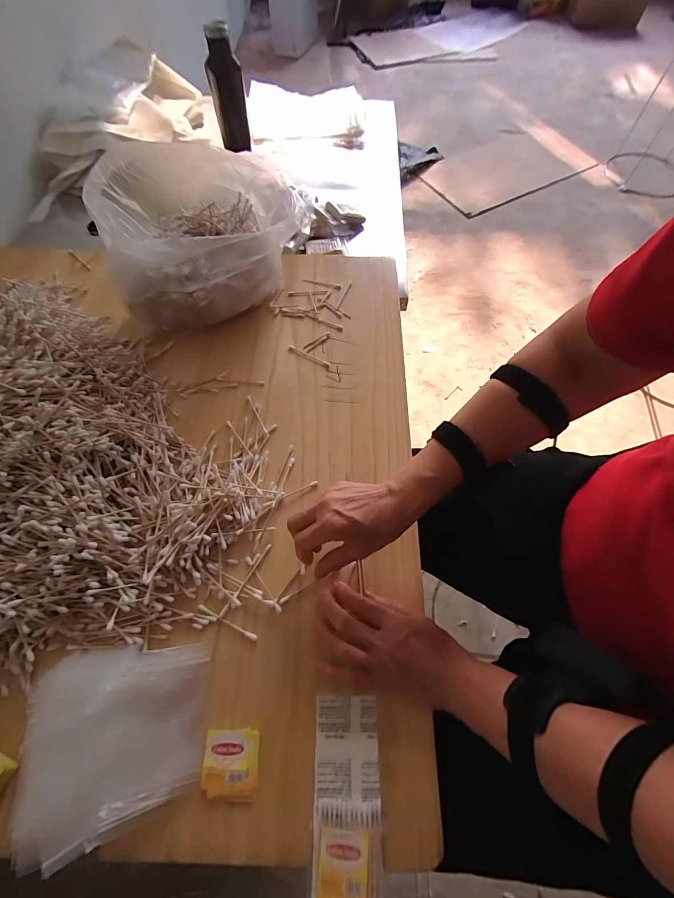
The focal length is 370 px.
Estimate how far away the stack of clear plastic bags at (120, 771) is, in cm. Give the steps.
Endpoints: (74, 653), (74, 860)
Physical size ≈ 18.2 cm
Apparent size = 860 - 653 = 207 px
Depth = focal length × physical size / apparent size = 370 × 18.2 / 207 = 32.5 cm
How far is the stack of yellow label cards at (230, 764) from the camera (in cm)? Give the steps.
Endpoints: (230, 729), (230, 801)
Physical size ≈ 6.5 cm
Apparent size = 801 - 729 = 72 px
Depth = focal length × physical size / apparent size = 370 × 6.5 / 72 = 33.4 cm
